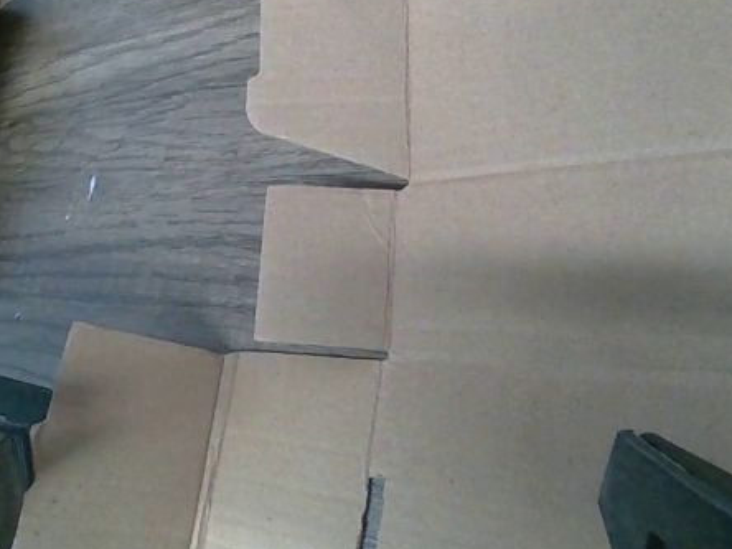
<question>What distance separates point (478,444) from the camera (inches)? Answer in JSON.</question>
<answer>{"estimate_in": 6}</answer>
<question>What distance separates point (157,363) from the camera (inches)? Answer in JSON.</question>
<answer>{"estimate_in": 7}</answer>
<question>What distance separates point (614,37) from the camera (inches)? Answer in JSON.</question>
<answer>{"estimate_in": 7}</answer>
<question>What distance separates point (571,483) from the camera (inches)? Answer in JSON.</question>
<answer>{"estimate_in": 6}</answer>
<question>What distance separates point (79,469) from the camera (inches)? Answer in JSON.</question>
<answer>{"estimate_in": 7}</answer>
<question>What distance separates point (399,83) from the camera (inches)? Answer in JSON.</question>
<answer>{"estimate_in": 8}</answer>
